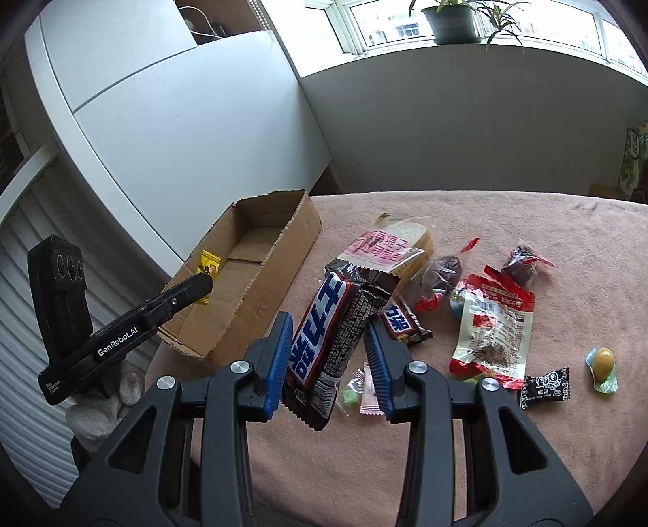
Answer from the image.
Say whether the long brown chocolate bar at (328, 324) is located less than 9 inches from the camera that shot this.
yes

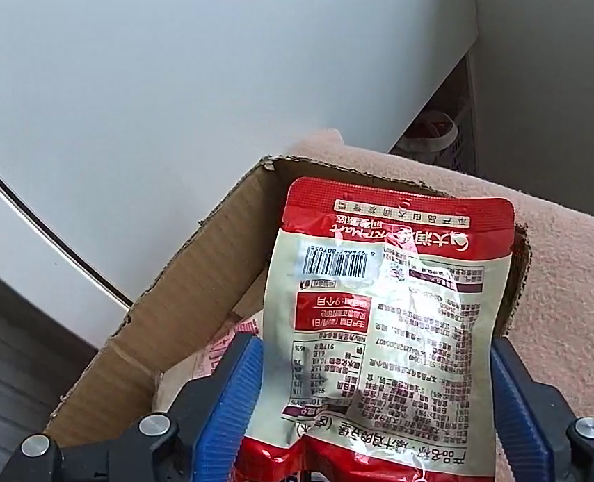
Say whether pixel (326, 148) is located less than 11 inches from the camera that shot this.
no

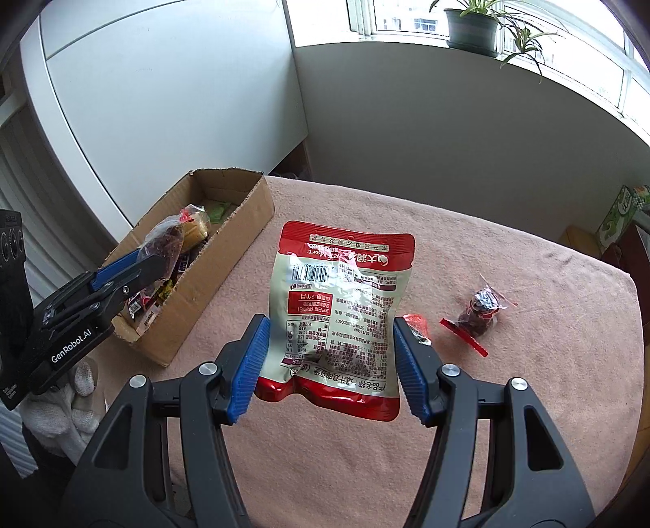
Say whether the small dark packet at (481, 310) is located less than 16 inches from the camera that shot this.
yes

